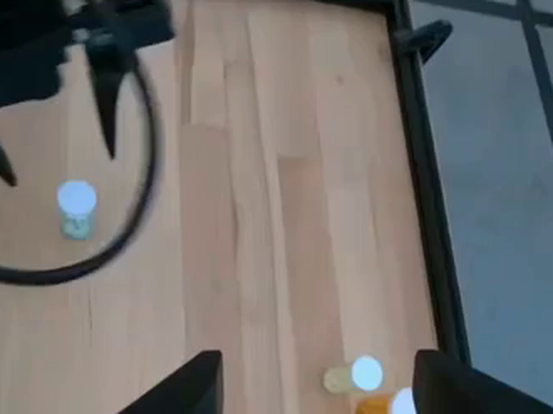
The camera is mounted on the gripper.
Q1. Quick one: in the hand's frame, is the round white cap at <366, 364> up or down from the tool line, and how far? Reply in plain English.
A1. The gripper should go 15.0 cm down.

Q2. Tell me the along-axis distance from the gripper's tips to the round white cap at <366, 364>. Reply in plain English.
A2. Approximately 27.8 cm.

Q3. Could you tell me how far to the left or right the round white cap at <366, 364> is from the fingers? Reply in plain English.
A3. Around 7.2 cm right.

